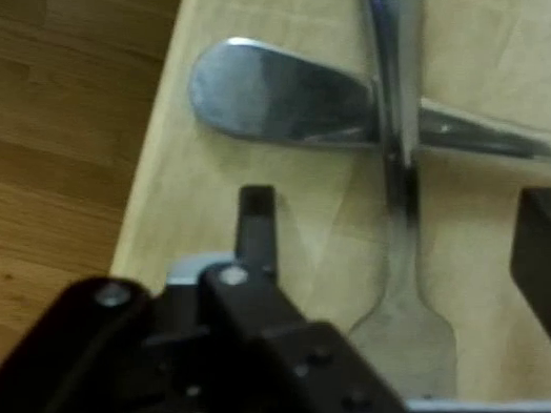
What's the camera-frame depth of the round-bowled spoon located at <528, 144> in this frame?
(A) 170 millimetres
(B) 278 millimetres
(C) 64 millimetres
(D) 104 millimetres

A

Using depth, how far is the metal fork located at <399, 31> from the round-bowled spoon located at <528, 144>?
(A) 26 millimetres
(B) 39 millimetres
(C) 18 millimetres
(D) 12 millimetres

B

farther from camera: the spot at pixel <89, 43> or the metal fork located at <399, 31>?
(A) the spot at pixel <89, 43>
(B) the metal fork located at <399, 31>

A

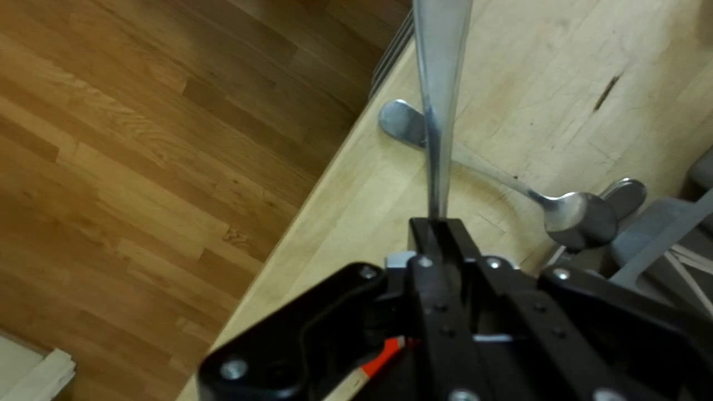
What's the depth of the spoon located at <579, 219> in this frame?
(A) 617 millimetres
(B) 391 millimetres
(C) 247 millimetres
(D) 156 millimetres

C

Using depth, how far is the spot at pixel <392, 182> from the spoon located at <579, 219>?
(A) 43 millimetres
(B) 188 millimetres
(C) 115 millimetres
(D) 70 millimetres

C

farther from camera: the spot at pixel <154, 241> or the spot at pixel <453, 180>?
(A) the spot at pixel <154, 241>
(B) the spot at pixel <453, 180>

A

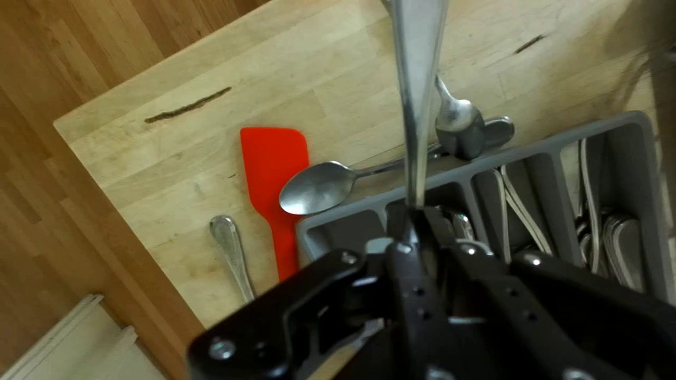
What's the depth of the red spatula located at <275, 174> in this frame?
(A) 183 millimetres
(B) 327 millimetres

B

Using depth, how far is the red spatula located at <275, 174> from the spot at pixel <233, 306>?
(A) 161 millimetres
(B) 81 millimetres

A

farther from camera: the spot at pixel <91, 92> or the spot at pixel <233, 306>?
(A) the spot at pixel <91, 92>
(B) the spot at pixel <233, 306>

A

